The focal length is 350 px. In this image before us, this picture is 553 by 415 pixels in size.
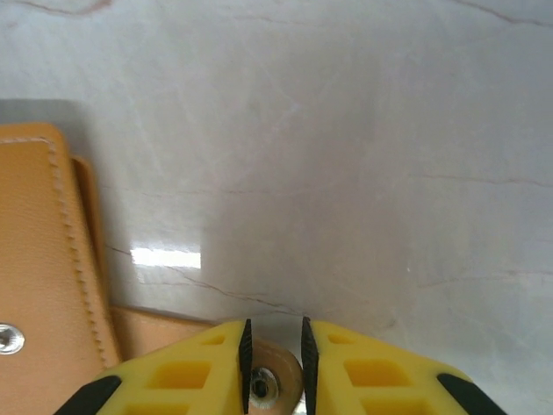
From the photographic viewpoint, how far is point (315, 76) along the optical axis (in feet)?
0.25

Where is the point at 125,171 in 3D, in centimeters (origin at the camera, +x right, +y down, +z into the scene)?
(-3.8, -0.9, 8.6)

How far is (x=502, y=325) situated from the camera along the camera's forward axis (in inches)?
3.53

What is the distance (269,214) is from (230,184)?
1.2 centimetres

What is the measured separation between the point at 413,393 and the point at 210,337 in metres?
0.04

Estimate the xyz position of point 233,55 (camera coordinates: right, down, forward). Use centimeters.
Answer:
(-0.9, -3.4, 7.6)

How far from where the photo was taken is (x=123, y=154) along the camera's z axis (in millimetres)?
85

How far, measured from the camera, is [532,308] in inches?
3.45

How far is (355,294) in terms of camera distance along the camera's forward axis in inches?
3.57

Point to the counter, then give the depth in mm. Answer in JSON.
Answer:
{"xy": [363, 173], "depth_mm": 81}

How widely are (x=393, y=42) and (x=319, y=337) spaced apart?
6.6 centimetres

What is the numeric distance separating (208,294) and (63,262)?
3.8 cm

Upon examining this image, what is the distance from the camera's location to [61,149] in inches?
3.07

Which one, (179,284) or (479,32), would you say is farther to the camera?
(179,284)

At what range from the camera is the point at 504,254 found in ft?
0.28

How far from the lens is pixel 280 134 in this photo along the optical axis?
0.264 ft
